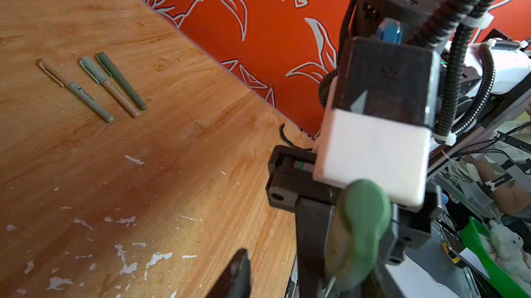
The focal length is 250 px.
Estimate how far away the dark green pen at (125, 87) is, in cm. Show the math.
Physical size ≈ 13.3 cm
Opposite edges: (98, 53), (144, 110)
Size in pixels = √((144 - 98)² + (110 - 53)²) = 73 px
Distance from the camera = focal length × physical size / size in pixels = 250 × 13.3 / 73 = 45.5 cm
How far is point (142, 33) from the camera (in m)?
0.593
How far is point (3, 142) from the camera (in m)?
0.296
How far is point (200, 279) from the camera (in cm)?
32.3
